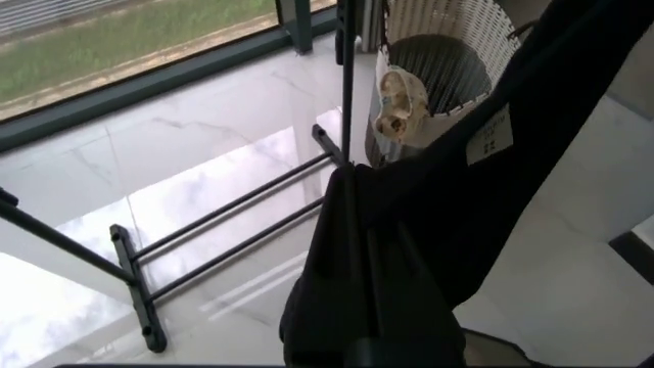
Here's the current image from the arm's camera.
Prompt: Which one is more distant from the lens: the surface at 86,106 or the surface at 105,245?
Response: the surface at 86,106

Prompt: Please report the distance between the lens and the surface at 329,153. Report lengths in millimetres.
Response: 1108 mm

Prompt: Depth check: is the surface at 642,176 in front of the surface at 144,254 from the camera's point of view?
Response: no

